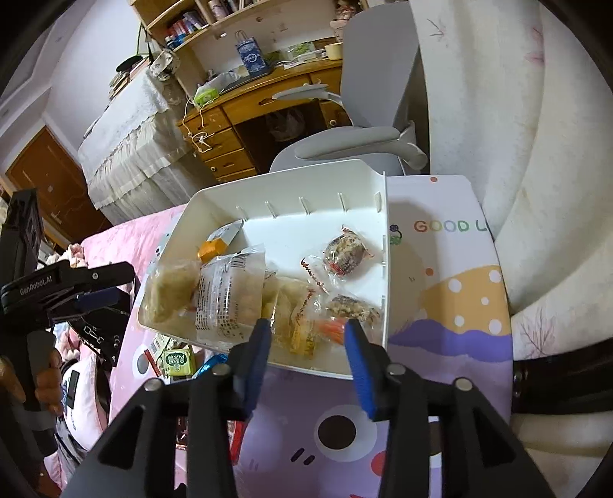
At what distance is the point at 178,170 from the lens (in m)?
1.266

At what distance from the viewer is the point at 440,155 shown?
0.398 metres

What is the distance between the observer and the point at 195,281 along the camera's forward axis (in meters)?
0.295

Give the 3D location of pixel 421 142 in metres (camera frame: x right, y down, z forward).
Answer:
(0.315, -0.336, 0.530)

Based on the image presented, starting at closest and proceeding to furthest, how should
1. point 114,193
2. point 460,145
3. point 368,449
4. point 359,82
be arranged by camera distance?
point 368,449
point 460,145
point 359,82
point 114,193

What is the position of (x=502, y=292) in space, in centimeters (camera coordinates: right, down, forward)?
(23.4, 3.4, 20.6)

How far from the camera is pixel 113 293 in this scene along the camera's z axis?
0.651ft

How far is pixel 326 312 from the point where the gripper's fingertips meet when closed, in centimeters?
11.6

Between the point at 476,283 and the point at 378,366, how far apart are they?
0.744 ft

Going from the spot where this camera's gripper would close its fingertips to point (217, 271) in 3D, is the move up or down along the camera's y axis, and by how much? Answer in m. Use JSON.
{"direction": "up", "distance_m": 0.028}

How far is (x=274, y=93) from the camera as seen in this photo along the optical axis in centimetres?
89.4

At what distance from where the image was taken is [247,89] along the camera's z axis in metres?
0.881

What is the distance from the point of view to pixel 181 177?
4.298 ft

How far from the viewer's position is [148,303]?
0.899 ft

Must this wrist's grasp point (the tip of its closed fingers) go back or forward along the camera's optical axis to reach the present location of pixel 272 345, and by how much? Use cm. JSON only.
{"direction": "forward", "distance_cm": 11.0}

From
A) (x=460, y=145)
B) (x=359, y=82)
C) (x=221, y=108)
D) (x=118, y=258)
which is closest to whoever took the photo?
(x=460, y=145)

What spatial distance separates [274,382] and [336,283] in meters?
0.139

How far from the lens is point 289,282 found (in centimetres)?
26.8

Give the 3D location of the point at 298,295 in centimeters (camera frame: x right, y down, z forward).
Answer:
(-1.0, 3.5, 25.9)

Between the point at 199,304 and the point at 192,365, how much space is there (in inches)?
4.01

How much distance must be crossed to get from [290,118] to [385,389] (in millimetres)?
1576

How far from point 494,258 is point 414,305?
0.131 meters

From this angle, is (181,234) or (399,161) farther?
(399,161)

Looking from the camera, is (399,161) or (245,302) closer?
(245,302)

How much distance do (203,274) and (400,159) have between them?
22.28 inches

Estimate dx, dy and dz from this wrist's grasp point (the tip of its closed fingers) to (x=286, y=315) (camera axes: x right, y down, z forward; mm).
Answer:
(-24, 20, 122)

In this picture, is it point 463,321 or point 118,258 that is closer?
point 463,321
